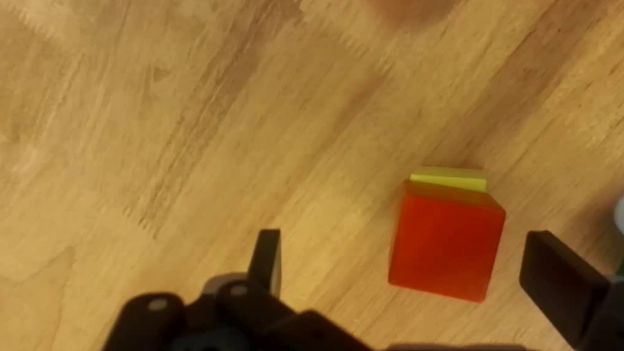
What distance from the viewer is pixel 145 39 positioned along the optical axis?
8.34 inches

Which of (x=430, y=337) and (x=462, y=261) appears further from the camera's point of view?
(x=430, y=337)

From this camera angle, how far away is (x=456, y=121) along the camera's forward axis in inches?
7.63

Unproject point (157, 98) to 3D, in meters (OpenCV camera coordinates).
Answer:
(-0.072, -0.036, 0.215)

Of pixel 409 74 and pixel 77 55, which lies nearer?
pixel 409 74

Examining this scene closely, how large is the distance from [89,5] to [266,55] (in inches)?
3.43

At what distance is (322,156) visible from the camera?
0.206m

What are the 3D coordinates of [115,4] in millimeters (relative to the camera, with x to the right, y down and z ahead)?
(-90, -78, 211)

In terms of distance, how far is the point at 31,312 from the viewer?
0.248 m

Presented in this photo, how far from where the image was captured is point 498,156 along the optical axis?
0.193m

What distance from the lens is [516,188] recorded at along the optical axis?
0.636ft

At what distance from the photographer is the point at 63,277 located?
24.1cm

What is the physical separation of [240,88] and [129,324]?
0.428 feet

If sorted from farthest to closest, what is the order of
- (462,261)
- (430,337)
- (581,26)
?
(430,337)
(581,26)
(462,261)

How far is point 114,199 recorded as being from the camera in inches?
8.98

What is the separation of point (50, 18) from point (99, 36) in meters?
0.026

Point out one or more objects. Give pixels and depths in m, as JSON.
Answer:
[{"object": "yellow block", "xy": [450, 180], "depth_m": 0.173}]

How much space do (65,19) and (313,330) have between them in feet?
0.658
